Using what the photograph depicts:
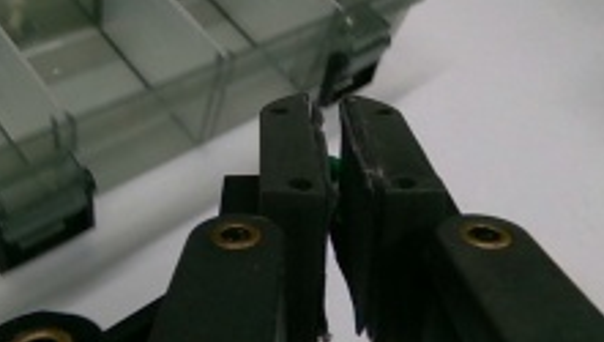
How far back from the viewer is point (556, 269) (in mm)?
69

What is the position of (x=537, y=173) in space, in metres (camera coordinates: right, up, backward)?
(0.091, -0.001, -0.233)

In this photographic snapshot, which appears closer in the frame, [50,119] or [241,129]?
[50,119]

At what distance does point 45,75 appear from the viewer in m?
0.191

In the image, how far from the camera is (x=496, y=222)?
0.078 meters

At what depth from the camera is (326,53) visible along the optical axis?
19.4 centimetres

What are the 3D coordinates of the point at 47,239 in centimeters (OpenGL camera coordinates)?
(-6.6, -1.8, -15.2)

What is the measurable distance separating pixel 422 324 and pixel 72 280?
0.103 meters

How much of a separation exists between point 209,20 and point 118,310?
122 mm

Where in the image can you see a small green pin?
[332,173]

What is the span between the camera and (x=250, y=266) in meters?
0.069

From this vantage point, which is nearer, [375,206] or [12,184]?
[375,206]

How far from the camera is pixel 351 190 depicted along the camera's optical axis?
0.308 ft

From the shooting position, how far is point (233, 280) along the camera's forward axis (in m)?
0.067

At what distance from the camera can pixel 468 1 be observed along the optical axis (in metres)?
0.292

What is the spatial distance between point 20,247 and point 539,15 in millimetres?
269

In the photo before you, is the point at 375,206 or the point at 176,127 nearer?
the point at 375,206

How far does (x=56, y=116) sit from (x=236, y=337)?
0.308 feet
